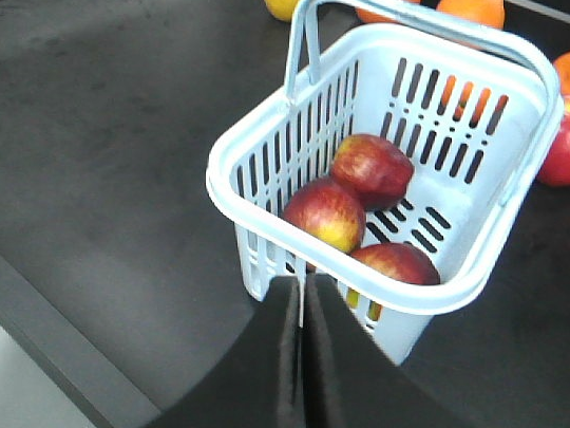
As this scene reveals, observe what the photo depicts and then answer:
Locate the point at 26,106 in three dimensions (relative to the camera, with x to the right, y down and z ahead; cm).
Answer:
(-29.9, -12.6, 62.0)

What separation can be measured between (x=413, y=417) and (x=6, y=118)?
2.105 feet

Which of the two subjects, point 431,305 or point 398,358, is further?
point 398,358

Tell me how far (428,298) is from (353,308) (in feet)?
0.274

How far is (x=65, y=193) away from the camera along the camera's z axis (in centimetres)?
53.3

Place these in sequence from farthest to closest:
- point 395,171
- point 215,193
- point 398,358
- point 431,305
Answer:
point 395,171, point 398,358, point 215,193, point 431,305

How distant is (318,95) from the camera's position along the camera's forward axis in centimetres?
45.5

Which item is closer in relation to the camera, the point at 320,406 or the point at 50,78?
the point at 320,406

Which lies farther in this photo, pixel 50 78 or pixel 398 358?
pixel 50 78

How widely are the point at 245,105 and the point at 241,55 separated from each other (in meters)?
0.112

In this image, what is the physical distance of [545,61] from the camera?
294mm

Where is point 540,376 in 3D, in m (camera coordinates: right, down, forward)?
(0.204, 0.129, 0.427)

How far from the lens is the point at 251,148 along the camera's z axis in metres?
0.386

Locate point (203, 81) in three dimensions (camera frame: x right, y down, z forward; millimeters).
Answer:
(-104, -169, 670)

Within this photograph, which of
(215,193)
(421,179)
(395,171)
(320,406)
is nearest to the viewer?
(320,406)

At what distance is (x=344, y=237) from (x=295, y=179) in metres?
0.076

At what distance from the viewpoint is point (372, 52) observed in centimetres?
48.9

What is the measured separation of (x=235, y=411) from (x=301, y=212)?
369 millimetres

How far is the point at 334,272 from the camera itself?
32.1cm

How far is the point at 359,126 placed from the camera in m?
0.549

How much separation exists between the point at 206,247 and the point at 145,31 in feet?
1.316

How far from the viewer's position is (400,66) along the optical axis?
513mm

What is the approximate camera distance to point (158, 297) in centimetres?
45.9
